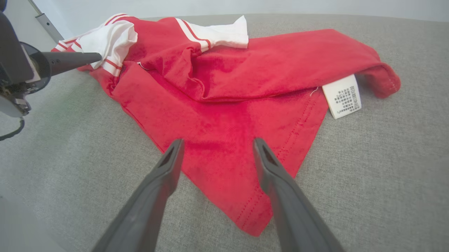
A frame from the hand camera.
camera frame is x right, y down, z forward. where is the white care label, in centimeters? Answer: (10.2, -3.8, 14.5)
